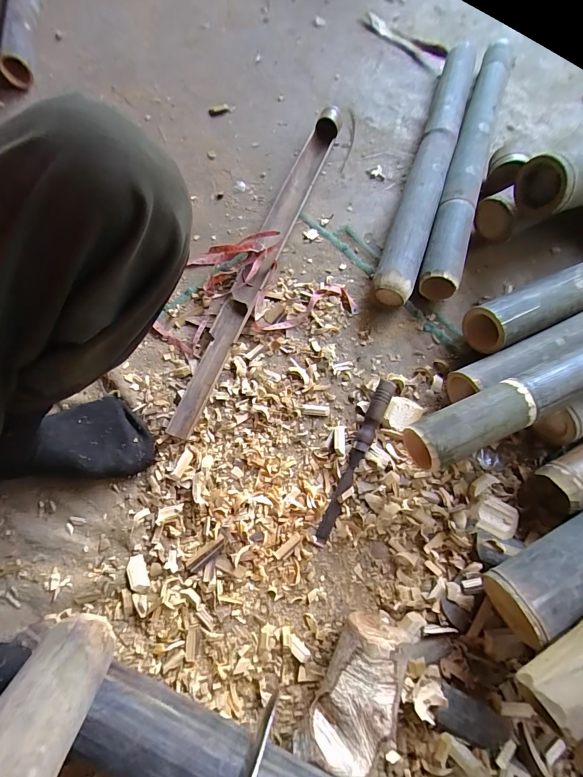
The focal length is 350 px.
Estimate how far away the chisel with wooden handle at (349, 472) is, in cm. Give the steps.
Opposite edges: (389, 380), (317, 544)
True size ~ 24.6 cm
Size in pixels = sqrt((389 - 317)**2 + (544 - 380)**2) = 179 px
Distance from the camera = focal length * true size / size in pixels = 350 * 24.6 / 179 = 48.1 cm
